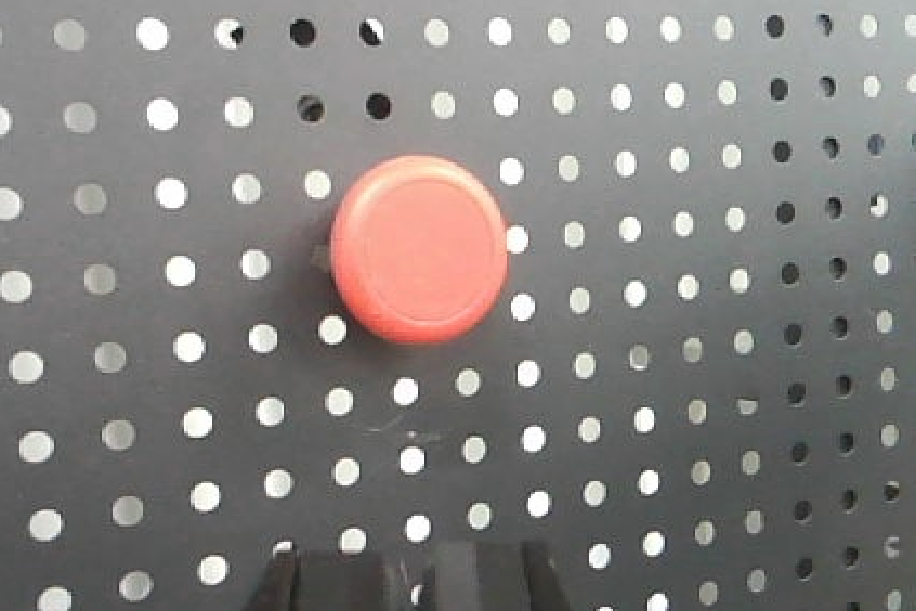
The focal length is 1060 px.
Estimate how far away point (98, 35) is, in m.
0.216
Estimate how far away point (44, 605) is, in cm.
22.0
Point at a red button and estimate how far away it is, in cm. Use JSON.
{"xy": [421, 250], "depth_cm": 22.5}
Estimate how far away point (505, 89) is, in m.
0.251
